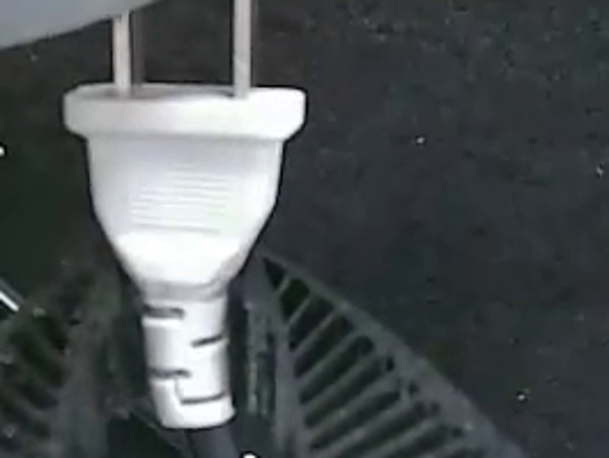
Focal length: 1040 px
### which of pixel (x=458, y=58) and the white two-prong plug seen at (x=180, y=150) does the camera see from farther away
pixel (x=458, y=58)

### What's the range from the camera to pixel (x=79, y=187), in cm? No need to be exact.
19 cm

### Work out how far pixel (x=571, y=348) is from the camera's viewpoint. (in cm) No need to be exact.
20 cm

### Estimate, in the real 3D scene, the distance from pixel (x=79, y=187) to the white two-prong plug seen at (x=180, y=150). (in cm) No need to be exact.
8 cm

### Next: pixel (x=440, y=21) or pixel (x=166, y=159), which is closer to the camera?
pixel (x=166, y=159)

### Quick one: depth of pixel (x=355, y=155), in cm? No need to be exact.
20 cm

